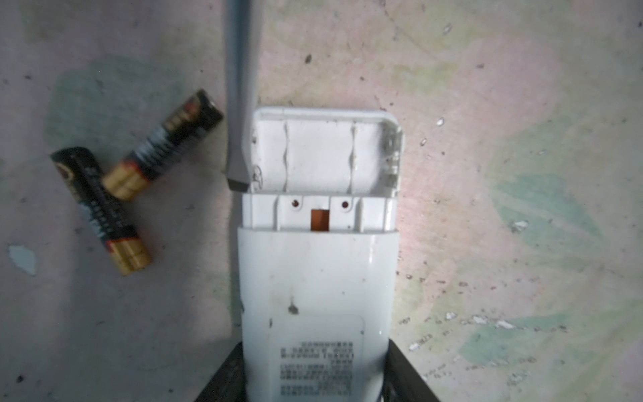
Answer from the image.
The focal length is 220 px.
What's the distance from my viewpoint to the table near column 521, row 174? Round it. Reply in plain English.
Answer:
Relative to the camera, the table near column 521, row 174 sits at a depth of 9 cm.
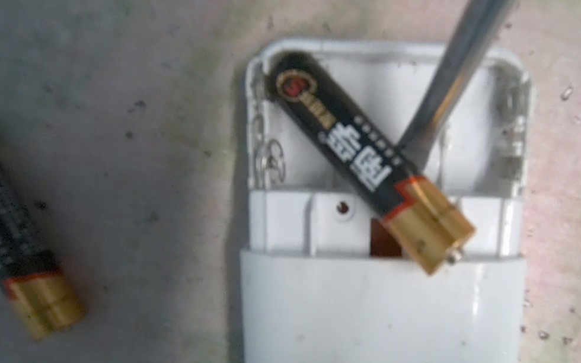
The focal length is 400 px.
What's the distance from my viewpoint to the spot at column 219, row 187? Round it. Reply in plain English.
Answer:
Relative to the camera, the spot at column 219, row 187 sits at a depth of 9 cm.
